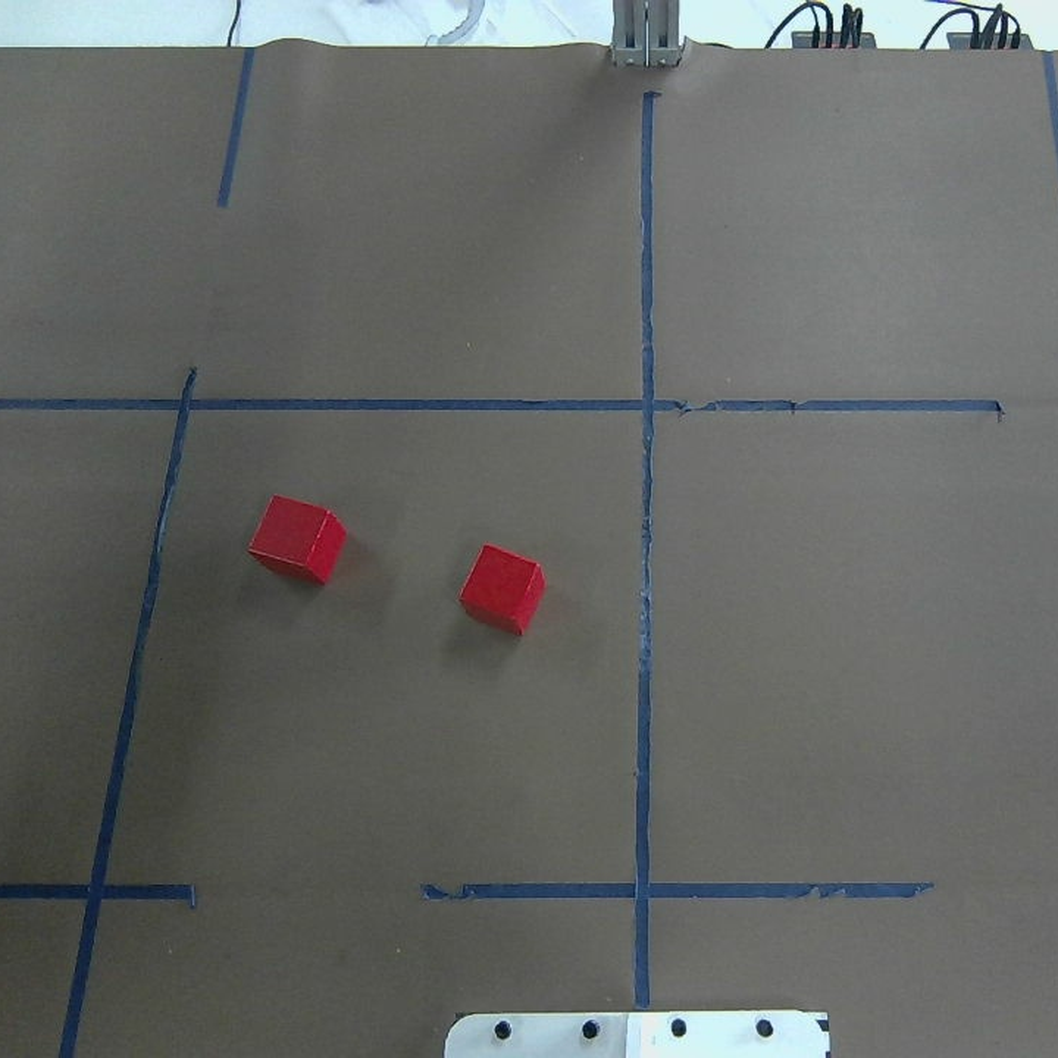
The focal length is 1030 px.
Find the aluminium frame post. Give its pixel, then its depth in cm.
(645, 33), 99.3 cm
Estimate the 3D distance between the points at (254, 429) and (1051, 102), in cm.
82.2
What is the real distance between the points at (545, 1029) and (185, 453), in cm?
55.1
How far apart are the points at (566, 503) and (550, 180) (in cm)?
33.4
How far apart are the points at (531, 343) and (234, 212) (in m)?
0.317
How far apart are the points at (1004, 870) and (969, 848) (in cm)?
2.9
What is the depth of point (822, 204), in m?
0.977
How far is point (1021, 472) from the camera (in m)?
0.884
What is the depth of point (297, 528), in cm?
79.9
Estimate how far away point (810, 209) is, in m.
0.974
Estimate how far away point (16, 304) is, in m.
0.930
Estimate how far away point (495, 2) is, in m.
1.201
